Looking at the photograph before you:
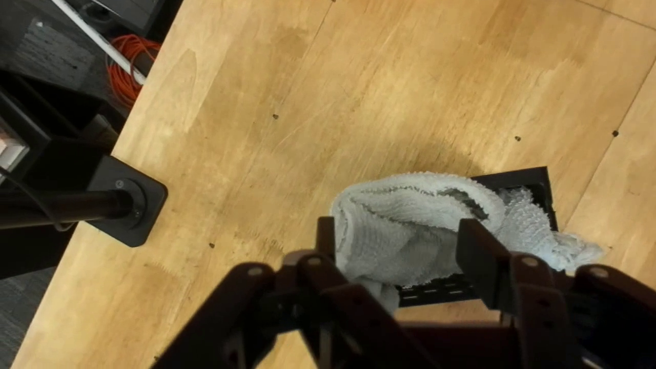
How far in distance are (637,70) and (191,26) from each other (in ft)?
1.48

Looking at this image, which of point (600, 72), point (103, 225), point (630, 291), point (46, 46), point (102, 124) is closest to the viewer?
point (630, 291)

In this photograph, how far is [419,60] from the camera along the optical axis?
0.38 m

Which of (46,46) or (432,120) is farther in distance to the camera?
(46,46)

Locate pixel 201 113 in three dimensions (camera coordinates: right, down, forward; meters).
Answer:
(-0.139, -0.079, 0.408)

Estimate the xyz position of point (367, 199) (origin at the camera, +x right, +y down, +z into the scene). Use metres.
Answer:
(0.024, 0.008, 0.232)

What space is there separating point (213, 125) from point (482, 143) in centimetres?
28.0

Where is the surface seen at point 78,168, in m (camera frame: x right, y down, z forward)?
(-0.656, -0.047, 0.983)

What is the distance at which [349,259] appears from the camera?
0.689 feet

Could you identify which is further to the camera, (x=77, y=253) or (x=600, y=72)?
(x=77, y=253)

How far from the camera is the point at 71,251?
426 mm

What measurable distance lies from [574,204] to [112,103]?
4.925 ft

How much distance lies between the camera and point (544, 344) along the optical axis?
0.08 metres

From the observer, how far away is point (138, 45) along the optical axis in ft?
4.35

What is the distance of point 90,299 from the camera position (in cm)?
42.3

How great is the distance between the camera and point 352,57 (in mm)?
389

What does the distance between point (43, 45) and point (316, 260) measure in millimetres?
1785

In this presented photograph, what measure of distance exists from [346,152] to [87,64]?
1.45 m

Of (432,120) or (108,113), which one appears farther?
(108,113)

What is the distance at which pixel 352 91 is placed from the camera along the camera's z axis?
0.39 metres

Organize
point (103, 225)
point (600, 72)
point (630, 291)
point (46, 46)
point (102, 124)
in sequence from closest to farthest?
point (630, 291) → point (600, 72) → point (103, 225) → point (102, 124) → point (46, 46)

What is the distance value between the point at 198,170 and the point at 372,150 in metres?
0.19

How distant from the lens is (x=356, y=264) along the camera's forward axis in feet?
0.70
